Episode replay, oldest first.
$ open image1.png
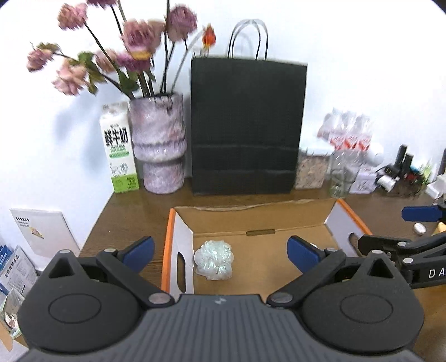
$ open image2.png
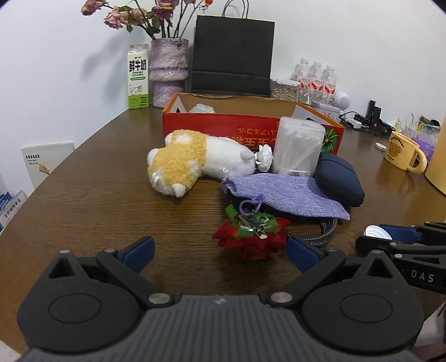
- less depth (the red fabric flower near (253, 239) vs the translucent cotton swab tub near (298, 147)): red fabric flower
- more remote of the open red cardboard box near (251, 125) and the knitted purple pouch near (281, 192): open red cardboard box
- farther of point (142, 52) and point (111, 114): point (111, 114)
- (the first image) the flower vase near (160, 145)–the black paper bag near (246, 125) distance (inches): 7.7
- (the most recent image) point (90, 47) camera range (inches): 22.5
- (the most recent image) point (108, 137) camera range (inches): 15.9
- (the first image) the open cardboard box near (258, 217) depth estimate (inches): 15.1
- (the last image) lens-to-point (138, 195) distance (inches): 9.5
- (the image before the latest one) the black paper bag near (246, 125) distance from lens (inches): 17.6
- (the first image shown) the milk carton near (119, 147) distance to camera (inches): 18.3
